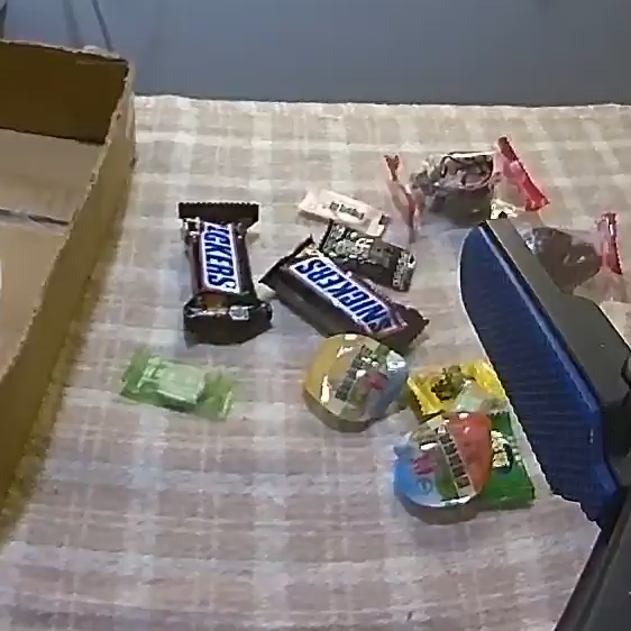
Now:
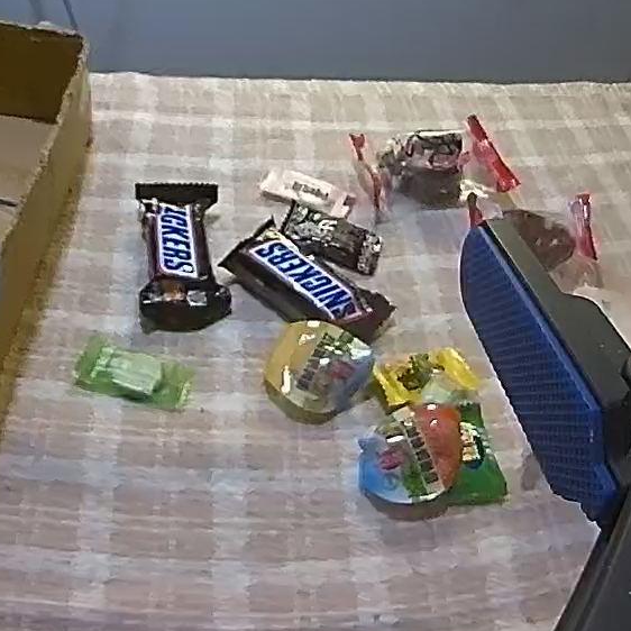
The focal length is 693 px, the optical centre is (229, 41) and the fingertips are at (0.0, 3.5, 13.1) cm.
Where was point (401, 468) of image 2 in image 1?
[435, 474]
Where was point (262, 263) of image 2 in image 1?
[301, 279]
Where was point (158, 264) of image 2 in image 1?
[202, 280]
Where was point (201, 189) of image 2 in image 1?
[242, 208]
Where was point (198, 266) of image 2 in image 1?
[240, 282]
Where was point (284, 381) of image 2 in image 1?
[323, 391]
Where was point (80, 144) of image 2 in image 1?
[125, 164]
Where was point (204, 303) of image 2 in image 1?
[246, 317]
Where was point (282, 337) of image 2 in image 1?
[321, 349]
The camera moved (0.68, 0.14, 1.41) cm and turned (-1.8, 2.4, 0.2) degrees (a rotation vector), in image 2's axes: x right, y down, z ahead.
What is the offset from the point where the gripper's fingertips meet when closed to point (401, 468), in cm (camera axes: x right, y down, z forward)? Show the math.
In image 1: (435, 474)
Lens distortion: too large to triangulate
Depth ≈ 21.4 cm
Right of the camera ≈ 6.3 cm
Down from the camera ≈ 15.7 cm
From the fingertips = (right, down, depth) − fingertips = (6.3, 15.7, 21.4) − (0.0, 3.5, 13.1) = (6.3, 12.2, 8.3) cm
Would the fingertips close on that exact spot? no
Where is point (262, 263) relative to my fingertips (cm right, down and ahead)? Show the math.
In image 1: (301, 279)
Lens distortion: too large to triangulate
Depth ≈ 30.4 cm
Right of the camera ≈ 1.5 cm
Down from the camera ≈ 10.1 cm
From the fingertips = (right, down, depth) − fingertips = (1.5, 10.1, 30.4) − (0.0, 3.5, 13.1) = (1.5, 6.6, 17.3) cm
Would the fingertips close on that exact spot? no
